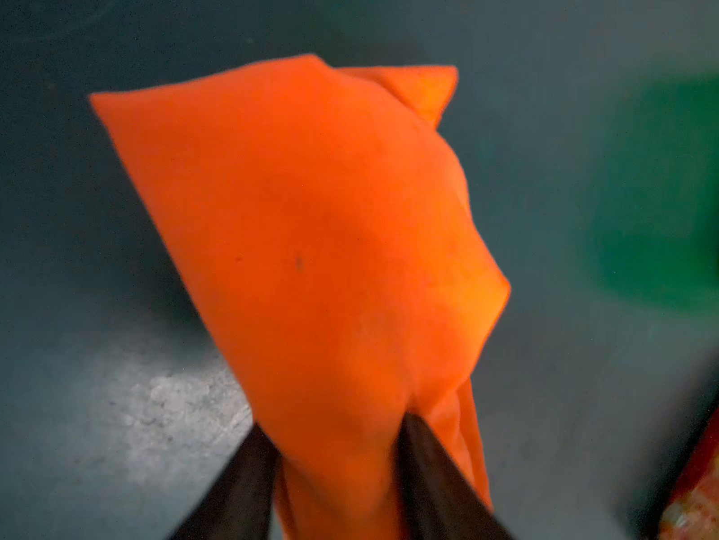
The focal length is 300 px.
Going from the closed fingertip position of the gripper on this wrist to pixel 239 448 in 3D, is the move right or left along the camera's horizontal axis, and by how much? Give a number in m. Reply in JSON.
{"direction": "left", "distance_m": 0.026}

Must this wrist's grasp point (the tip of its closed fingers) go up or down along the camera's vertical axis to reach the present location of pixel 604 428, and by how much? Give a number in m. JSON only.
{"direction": "down", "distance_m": 0.070}

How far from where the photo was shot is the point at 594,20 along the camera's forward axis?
0.18 meters

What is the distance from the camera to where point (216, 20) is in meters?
0.10

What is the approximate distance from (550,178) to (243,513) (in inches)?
8.29

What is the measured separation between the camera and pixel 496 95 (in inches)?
6.30

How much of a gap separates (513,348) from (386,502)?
146mm

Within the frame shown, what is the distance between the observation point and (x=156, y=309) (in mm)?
109

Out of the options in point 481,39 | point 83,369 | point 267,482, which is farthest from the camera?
point 481,39

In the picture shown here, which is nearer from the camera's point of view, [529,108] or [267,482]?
[267,482]

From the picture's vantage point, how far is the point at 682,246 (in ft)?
0.87

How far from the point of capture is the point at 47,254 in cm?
9.3

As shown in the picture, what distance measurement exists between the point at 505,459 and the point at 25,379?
25.4 cm

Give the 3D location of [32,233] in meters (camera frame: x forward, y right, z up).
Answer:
(0.090, -0.105, 0.011)

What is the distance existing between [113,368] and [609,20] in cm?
30.7

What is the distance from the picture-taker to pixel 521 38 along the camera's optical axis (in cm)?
16.1

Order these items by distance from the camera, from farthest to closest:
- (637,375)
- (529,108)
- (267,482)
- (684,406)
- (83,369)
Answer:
(684,406) > (637,375) > (529,108) > (83,369) > (267,482)

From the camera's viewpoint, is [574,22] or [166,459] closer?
[166,459]

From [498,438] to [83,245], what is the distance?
0.24 metres

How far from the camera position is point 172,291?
0.11 meters

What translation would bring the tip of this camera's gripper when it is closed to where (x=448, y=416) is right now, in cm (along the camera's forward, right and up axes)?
(0.5, 3.4, 0.4)

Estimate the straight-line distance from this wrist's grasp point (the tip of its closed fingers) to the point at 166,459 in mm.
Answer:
80

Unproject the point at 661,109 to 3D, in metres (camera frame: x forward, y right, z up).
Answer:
(0.223, 0.212, 0.106)

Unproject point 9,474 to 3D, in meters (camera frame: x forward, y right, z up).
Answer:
(0.098, -0.121, -0.066)

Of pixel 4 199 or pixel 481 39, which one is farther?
pixel 481 39

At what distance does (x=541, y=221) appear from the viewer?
0.621 feet

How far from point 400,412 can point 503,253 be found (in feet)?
0.42
